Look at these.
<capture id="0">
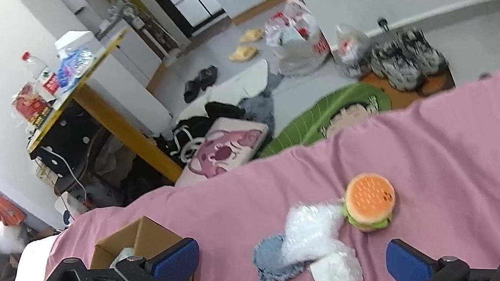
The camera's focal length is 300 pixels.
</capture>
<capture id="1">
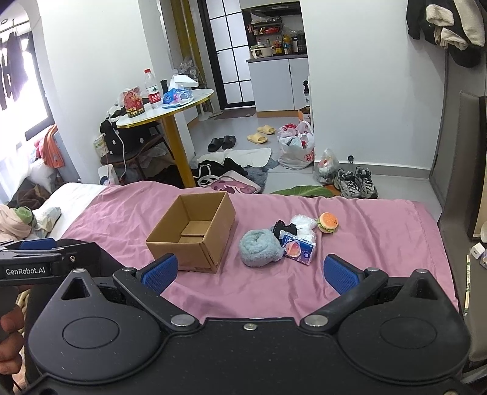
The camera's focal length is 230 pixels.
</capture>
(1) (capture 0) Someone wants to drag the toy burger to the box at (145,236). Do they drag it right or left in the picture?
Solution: Left.
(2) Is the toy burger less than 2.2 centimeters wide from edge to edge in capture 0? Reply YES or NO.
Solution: NO.
